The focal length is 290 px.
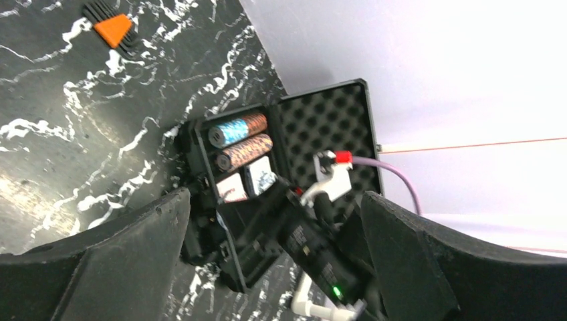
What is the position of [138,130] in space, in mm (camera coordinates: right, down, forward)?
(-201, -47, 413)

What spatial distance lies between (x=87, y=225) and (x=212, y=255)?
0.19 m

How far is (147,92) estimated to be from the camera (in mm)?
429

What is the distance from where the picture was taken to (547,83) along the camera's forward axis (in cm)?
57.4

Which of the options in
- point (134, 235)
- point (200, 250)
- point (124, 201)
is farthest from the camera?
point (200, 250)

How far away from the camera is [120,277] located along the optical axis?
0.09 m

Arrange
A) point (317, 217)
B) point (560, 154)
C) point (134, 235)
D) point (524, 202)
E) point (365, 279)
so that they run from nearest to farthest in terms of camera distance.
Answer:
point (134, 235) → point (365, 279) → point (317, 217) → point (560, 154) → point (524, 202)

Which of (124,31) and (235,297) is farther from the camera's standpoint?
(235,297)

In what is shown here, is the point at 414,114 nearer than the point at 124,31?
No

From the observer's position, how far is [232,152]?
1.691 ft

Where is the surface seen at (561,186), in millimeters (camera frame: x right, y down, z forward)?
(738, 59, 743)

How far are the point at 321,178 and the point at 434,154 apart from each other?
1.892ft

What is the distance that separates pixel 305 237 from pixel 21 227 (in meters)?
0.30

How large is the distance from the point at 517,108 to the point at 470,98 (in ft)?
0.31

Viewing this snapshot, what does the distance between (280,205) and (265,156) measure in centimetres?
27.7

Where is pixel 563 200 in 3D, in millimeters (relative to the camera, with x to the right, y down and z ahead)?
(773, 100, 774)

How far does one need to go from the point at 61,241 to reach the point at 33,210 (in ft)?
0.98

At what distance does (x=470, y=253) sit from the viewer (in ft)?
0.23

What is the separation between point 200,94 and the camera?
20.37 inches

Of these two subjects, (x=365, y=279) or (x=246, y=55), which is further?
(x=246, y=55)

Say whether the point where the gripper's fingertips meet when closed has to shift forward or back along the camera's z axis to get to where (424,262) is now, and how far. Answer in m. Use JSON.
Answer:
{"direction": "back", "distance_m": 0.064}

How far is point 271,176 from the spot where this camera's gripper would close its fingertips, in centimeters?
48.1

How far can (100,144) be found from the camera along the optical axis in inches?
14.47

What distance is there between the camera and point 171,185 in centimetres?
45.3

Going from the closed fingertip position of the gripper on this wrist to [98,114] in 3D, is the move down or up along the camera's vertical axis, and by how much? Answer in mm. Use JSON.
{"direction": "up", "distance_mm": 81}

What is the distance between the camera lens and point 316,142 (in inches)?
25.83

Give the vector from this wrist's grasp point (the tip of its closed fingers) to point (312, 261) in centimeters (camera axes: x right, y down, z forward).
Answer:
(4.1, 9.3, 17.5)
